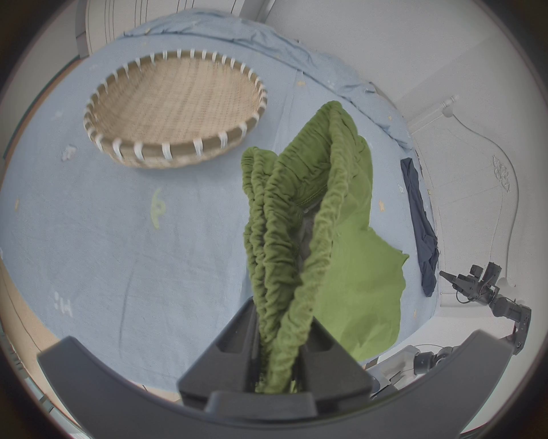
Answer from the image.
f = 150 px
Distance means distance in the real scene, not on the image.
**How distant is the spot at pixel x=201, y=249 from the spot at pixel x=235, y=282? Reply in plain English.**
Approximately 6.3 cm.

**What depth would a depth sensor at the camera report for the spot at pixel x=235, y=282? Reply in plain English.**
The depth is 18.5 cm.

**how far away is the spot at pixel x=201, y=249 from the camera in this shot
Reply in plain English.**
The spot at pixel x=201, y=249 sits about 17.8 cm away.

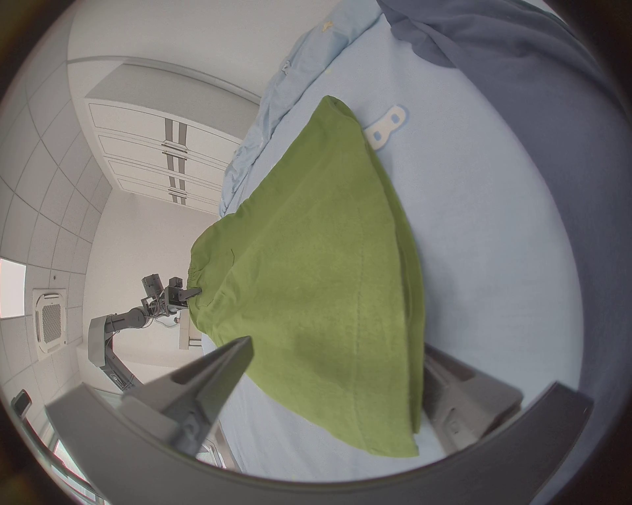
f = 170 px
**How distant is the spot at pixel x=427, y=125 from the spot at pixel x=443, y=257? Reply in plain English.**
Approximately 8.4 cm.

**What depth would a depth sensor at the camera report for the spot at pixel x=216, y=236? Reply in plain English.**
The depth is 30.2 cm.

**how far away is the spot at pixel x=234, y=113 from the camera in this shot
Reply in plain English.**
The spot at pixel x=234, y=113 sits about 102.3 cm away.

